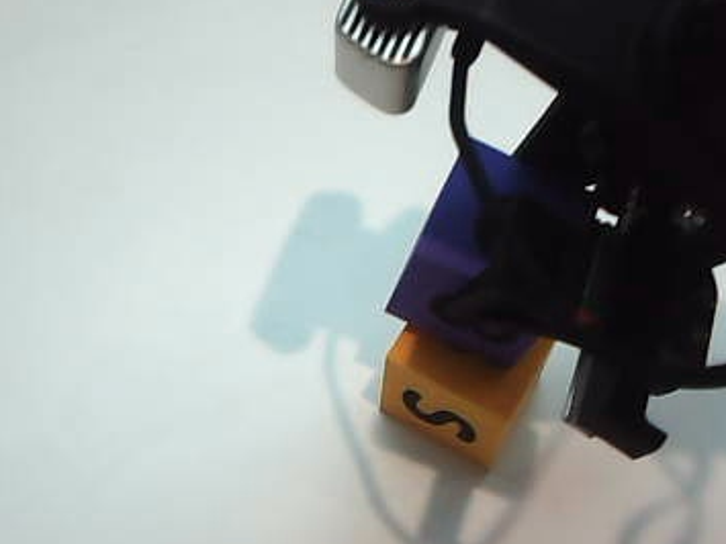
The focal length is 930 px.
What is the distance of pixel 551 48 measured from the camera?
0.22 metres

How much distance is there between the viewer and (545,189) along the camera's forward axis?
30.7 centimetres

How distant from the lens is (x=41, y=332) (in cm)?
40.7

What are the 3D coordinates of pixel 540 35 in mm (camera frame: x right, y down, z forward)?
(41, -55, 217)

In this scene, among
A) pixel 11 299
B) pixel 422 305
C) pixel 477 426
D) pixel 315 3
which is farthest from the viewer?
pixel 315 3

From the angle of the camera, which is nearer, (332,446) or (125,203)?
(332,446)

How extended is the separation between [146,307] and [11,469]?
0.09 m

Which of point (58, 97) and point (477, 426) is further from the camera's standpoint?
point (58, 97)

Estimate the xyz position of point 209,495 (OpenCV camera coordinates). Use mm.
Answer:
(-61, 90, 372)

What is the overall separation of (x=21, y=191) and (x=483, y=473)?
0.26 m

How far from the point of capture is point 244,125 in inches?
18.62

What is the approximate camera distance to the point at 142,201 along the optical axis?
44.6 cm

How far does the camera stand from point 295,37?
506mm

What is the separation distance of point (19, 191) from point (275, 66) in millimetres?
149

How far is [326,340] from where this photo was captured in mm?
410

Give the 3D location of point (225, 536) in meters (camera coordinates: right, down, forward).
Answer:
(-0.054, 0.103, 0.364)

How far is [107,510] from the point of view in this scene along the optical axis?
36.8cm

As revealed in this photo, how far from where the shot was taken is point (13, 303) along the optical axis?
41.4cm

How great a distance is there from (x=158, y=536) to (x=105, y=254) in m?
0.14

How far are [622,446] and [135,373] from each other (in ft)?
0.77

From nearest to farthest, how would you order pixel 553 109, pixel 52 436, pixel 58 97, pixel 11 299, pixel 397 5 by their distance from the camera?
1. pixel 397 5
2. pixel 553 109
3. pixel 52 436
4. pixel 11 299
5. pixel 58 97

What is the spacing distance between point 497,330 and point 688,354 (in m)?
0.09
